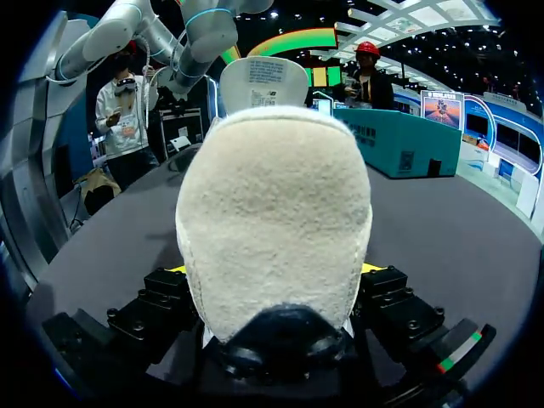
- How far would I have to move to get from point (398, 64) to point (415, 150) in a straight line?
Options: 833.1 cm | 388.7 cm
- 833.1 cm
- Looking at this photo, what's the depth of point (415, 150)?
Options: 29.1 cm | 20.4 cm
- 29.1 cm
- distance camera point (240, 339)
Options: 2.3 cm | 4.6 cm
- 4.6 cm
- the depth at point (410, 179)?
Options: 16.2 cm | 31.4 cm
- 31.4 cm
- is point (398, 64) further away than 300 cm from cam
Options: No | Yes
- Yes
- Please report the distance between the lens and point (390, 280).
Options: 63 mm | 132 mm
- 63 mm
